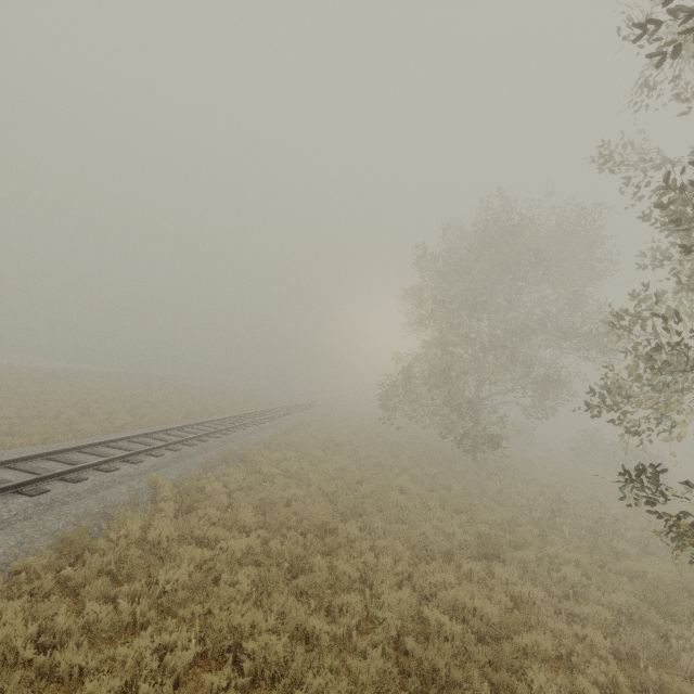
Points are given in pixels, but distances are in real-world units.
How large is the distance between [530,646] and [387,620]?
2.40m

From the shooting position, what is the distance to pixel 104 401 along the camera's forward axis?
21.8 metres

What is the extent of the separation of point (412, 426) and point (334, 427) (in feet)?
42.4

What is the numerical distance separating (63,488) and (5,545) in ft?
7.89

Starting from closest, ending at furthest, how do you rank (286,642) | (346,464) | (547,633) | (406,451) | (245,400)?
(286,642) < (547,633) < (346,464) < (406,451) < (245,400)

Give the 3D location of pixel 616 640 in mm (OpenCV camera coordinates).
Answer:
(5090, 5541, 6555)

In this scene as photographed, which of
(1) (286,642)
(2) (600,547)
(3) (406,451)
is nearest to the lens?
(1) (286,642)

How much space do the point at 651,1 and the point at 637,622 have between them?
1150cm

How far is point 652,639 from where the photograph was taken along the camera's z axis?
21.1 ft

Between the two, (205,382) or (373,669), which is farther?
(205,382)

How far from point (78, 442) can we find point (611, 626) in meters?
16.3

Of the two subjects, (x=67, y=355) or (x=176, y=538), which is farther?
(x=67, y=355)

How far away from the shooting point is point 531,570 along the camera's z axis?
28.2 feet

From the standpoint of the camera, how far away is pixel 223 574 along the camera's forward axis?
265 inches

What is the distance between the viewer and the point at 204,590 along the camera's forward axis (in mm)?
6277

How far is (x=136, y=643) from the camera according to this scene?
4492 mm

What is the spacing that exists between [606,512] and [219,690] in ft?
53.0

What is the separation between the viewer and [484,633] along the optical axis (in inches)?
255

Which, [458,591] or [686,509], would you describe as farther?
[686,509]

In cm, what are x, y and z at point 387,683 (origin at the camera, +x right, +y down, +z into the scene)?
(58, 478, 493)

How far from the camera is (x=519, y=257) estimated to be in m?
19.3

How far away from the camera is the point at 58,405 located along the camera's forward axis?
18.9 metres
